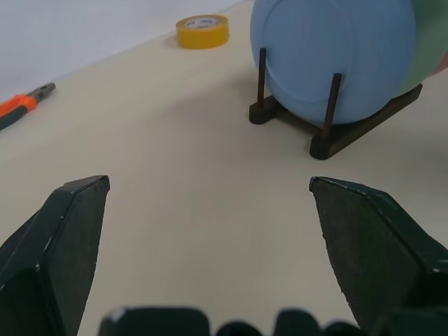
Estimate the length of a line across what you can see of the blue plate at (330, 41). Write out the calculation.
Actual span ≈ 15.7 cm
Edges: (251, 41), (414, 41)
Apparent span = 414 − 251 = 163 px
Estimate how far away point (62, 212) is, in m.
0.07
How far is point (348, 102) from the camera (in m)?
0.31
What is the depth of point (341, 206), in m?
0.09
